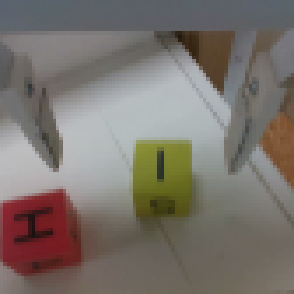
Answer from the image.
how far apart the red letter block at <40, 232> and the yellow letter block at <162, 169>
Best guess: 83 millimeters.
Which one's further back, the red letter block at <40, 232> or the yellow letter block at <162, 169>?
The yellow letter block is the more distant one.
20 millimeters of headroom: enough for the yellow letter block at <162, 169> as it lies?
nope
